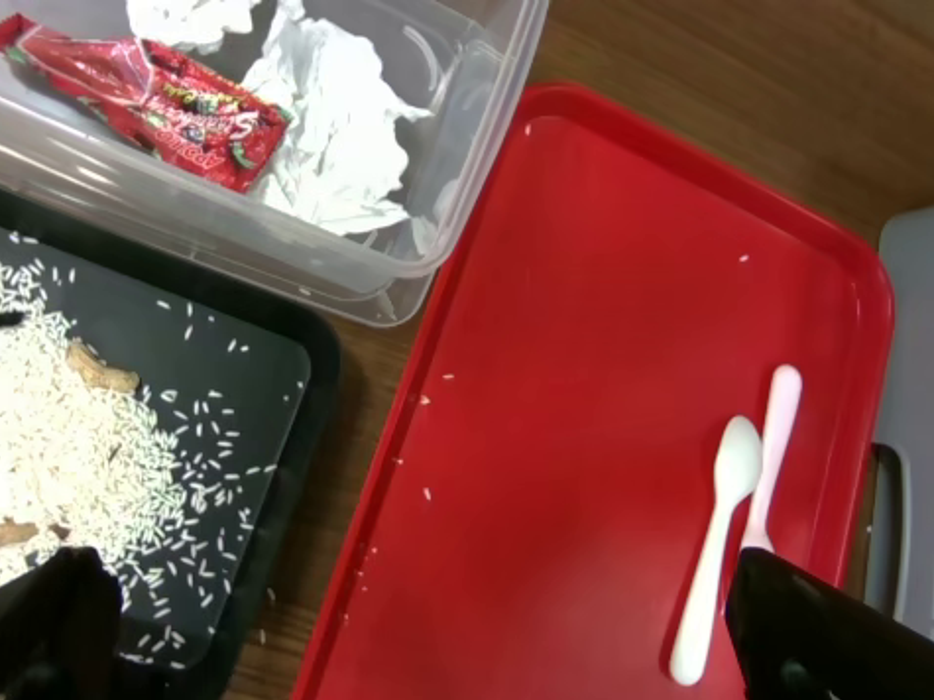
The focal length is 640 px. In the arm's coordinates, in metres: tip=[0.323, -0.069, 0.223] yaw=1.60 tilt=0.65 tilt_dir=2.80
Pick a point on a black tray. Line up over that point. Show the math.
Black tray: pixel (266, 337)
Going straight down, the gripper lands at: (296, 488)
Error right in the picture ~ -0.017 m
Error up in the picture ~ 0.074 m
Picture right, in the arm's axes = (cos(yaw), sin(yaw)) = (cos(1.60), sin(1.60)) = (-0.029, 1.000)
Picture up, in the arm's axes = (-sin(yaw), cos(yaw)) = (-1.000, -0.029)
Move = error right * picture right + error up * picture up = -0.017 * (-0.029, 1.000) + 0.074 * (-1.000, -0.029) = (-0.074, -0.019) m
Goal = tip + move = (0.323, -0.069) + (-0.074, -0.019) = (0.249, -0.088) m
Length of the move = sqrt((-0.074)**2 + (-0.019)**2) = 0.076 m
Lined up already (within 0.02 m)? 0.076 >= 0.02, so no
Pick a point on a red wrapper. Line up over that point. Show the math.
Red wrapper: pixel (158, 109)
Going straight down, the gripper lands at: (296, 488)
Error right in the picture ~ -0.073 m
Error up in the picture ~ 0.176 m
Picture right, in the arm's axes = (cos(yaw), sin(yaw)) = (cos(1.60), sin(1.60)) = (-0.029, 1.000)
Picture up, in the arm's axes = (-sin(yaw), cos(yaw)) = (-1.000, -0.029)
Move = error right * picture right + error up * picture up = -0.073 * (-0.029, 1.000) + 0.176 * (-1.000, -0.029) = (-0.174, -0.078) m
Goal = tip + move = (0.323, -0.069) + (-0.174, -0.078) = (0.149, -0.147) m
Length of the move = sqrt((-0.174)**2 + (-0.078)**2) = 0.191 m
Lined up already (within 0.02 m)? 0.191 >= 0.02, so no
